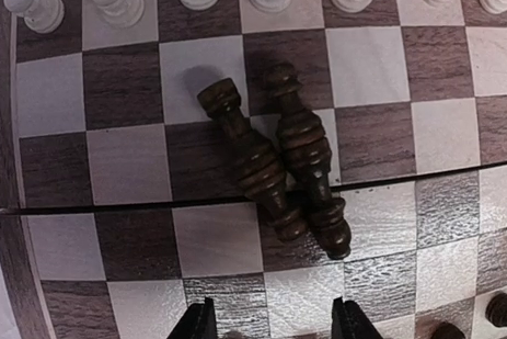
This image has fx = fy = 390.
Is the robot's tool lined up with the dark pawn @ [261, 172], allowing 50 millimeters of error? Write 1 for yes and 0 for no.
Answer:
1
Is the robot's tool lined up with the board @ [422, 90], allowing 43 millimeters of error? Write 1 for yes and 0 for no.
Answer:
0
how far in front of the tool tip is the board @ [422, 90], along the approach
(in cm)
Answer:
About 7.1 centimeters along the axis.
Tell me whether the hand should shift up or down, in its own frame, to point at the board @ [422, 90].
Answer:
Go up.
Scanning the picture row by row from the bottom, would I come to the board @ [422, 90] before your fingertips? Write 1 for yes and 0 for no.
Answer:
0.
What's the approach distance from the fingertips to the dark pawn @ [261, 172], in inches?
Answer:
Looks like 1.6 inches.
